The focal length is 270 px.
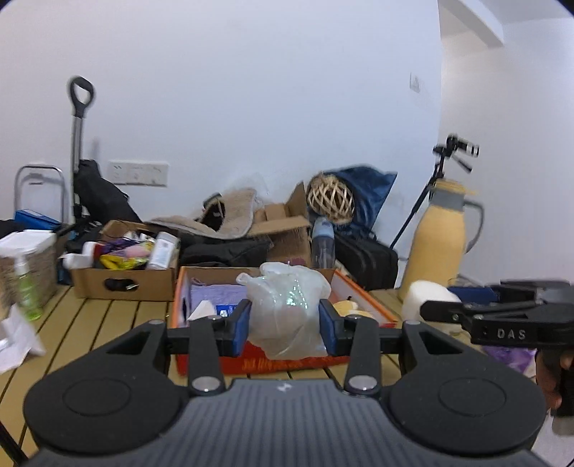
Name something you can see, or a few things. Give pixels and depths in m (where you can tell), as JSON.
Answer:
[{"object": "slatted wooden table", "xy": [108, 316], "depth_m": 0.386}, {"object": "red cardboard box", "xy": [362, 298], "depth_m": 0.475}, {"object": "wicker ball", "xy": [330, 199], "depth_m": 1.024}, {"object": "sponge", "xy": [429, 296], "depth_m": 0.322}, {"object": "crumpled clear plastic bag", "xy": [285, 309]}]

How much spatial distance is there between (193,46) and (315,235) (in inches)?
35.01

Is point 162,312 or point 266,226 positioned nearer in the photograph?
point 162,312

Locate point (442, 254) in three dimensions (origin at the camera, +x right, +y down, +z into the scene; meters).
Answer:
(0.355, 0.034, 0.532)

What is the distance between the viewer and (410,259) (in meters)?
0.605

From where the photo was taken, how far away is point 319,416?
0.159ft

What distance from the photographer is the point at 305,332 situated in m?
0.142

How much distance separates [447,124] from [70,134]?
2.877 m

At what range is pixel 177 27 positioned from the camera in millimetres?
770

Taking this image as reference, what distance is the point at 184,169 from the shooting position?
0.971 metres

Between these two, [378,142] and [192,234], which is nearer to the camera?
[192,234]

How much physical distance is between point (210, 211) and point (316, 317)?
75.9 cm

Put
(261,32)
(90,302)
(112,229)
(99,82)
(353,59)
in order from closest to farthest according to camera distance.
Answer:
(90,302) → (112,229) → (99,82) → (261,32) → (353,59)

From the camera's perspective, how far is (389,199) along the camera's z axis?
4.299ft

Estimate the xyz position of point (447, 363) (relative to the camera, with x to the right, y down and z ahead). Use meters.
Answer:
(0.047, 0.035, 0.061)

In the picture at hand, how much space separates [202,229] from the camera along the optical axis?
651mm

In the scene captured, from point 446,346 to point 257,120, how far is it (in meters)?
1.077

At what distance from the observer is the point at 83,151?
804 millimetres
